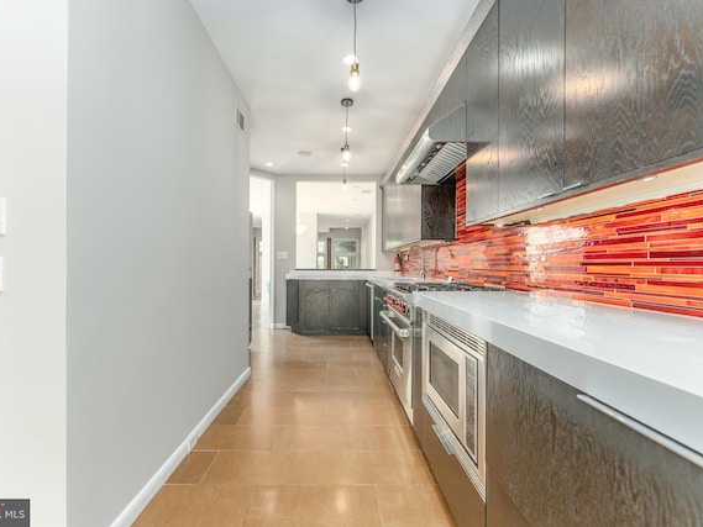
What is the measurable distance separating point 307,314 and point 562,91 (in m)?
4.88

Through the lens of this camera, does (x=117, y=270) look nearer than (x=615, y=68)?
No

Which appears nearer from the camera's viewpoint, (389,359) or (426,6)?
(426,6)

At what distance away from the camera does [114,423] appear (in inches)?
56.3

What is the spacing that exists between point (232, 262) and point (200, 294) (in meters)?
0.70

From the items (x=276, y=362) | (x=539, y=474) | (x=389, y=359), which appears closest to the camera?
(x=539, y=474)

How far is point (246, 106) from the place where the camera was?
11.3 feet

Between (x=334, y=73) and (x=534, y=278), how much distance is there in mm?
2170

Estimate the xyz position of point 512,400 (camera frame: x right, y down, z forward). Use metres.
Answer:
(0.45, 0.39, 1.06)

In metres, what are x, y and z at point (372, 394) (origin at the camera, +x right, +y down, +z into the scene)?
(0.17, 1.11, 3.13)

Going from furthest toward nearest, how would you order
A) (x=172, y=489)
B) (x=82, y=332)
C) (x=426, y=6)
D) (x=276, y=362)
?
(x=276, y=362) → (x=426, y=6) → (x=172, y=489) → (x=82, y=332)

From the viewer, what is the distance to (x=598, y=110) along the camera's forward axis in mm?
1126

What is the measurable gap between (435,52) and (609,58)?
186 centimetres

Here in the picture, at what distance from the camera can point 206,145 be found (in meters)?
2.44

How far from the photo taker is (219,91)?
105 inches

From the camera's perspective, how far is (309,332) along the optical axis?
5747 millimetres

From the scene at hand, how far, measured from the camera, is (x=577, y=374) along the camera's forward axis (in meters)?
0.75

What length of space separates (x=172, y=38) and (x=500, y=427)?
234 centimetres

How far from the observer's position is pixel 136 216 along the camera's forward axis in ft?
5.24

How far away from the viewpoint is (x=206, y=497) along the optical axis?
1718 millimetres

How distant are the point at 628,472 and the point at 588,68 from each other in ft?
3.69

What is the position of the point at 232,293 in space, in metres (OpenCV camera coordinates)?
(-1.00, 0.25, 3.06)

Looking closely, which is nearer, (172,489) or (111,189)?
(111,189)
